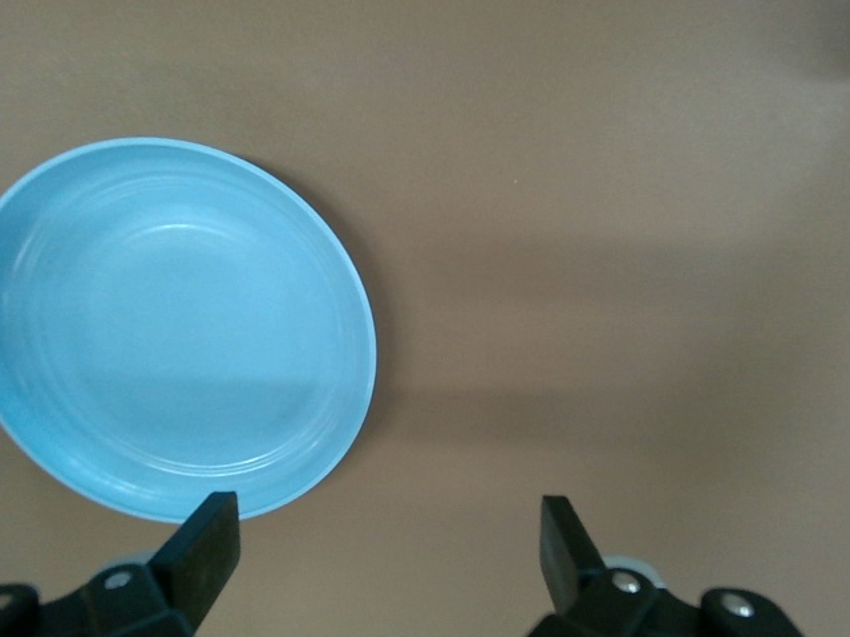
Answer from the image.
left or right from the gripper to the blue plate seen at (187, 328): Left.
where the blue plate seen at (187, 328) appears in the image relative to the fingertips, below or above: Above.
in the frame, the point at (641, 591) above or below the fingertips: Below.
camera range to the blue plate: 26.9 cm.
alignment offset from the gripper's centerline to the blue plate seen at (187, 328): 11.4 cm to the left, 4.3 cm up.
